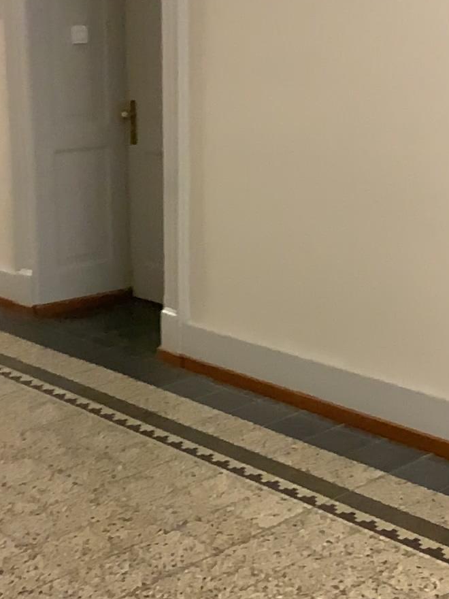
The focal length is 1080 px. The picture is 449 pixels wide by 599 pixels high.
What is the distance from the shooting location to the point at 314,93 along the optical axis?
13.5 feet

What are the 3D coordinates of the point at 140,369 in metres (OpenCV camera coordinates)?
(-0.37, 0.31, 4.77)

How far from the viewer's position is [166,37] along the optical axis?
4.60 m

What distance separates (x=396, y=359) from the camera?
405cm

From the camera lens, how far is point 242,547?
10.6ft

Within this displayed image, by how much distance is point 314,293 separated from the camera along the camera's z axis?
428 centimetres

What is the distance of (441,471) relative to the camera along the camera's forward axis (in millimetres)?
3742

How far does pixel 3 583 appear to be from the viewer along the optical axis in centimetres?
300

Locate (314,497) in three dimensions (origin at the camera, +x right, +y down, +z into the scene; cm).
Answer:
(30, 65, 357)

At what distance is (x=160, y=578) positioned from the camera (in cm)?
305

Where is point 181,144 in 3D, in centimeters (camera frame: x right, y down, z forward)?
(-18, -67, 464)

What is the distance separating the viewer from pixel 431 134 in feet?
12.3
